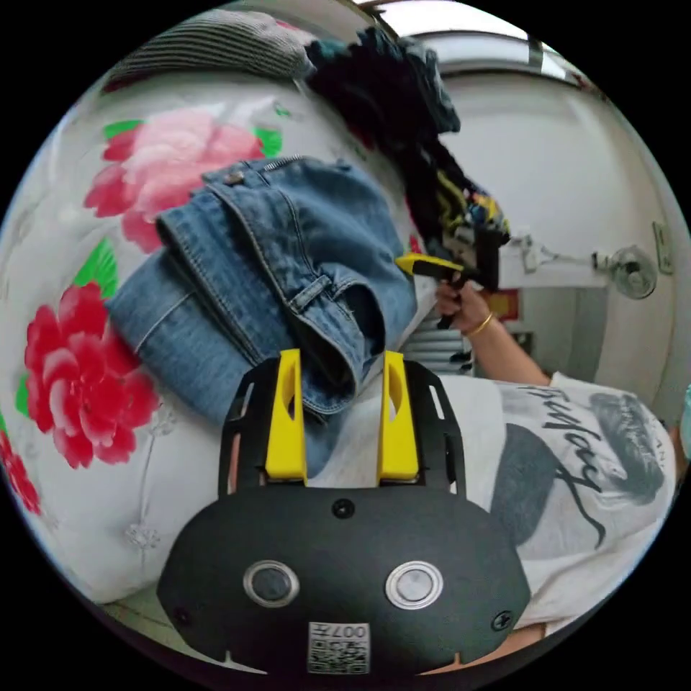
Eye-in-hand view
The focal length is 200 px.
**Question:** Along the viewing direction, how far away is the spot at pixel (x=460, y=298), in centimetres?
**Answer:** 30.4 cm.

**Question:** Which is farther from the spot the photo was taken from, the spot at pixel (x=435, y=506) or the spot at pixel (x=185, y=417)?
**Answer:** The spot at pixel (x=185, y=417).

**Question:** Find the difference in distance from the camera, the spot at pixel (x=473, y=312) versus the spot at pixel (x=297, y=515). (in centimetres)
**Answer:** 26.8 cm.

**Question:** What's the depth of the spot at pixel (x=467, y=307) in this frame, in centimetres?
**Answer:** 31.1 cm.

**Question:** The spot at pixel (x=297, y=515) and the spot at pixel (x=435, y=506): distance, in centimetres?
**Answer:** 3.9 cm.

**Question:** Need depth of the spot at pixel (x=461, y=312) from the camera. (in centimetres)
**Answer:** 31.9 cm.

